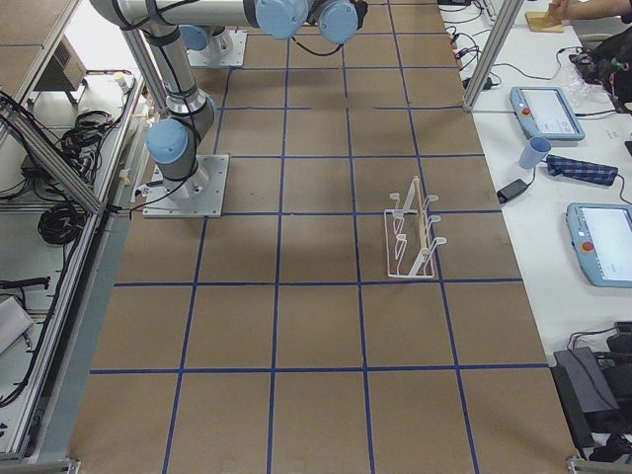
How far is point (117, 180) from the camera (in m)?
2.154
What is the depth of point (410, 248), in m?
1.116
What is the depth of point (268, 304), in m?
1.032
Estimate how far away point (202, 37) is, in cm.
133.8
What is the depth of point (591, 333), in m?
1.056
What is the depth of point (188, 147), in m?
1.053
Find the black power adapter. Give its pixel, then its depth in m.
(506, 193), 1.285 m
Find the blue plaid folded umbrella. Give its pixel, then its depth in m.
(557, 165), 1.331 m
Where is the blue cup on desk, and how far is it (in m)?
(536, 148), 1.304 m
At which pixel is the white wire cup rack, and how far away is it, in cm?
(410, 244), 111.8 cm
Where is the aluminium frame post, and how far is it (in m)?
(505, 22), 1.106 m
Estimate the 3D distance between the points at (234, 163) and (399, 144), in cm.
59.9
